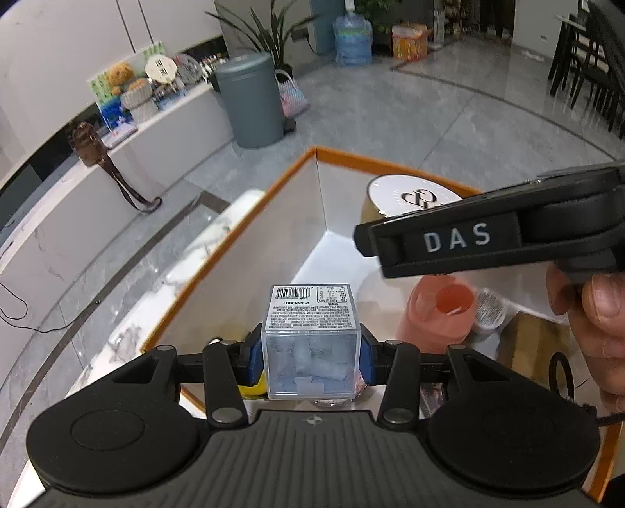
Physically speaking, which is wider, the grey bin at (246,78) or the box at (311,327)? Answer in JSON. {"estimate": "grey bin"}
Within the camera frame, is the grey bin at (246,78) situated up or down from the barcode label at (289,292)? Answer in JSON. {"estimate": "up"}
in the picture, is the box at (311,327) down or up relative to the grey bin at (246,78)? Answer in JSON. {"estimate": "down"}
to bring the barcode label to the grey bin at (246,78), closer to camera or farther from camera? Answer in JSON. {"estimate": "farther"}
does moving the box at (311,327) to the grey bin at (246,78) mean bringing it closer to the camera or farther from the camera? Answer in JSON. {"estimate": "farther"}
